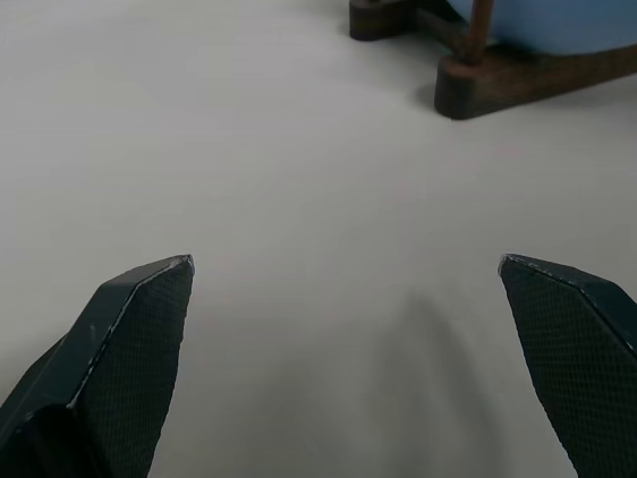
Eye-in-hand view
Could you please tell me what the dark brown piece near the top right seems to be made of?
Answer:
It seems to be made of wood.
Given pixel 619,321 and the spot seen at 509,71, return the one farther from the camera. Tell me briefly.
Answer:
The spot seen at 509,71.
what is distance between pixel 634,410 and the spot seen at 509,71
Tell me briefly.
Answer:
15.6 centimeters or so.
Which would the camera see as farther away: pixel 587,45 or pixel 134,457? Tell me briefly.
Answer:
The more distant is pixel 587,45.
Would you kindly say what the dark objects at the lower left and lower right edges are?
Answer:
Gripper fingers
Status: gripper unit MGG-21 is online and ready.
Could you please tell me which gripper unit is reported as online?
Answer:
The gripper unit reported as online is MGG-21.
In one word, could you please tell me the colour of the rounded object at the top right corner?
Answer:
Blue
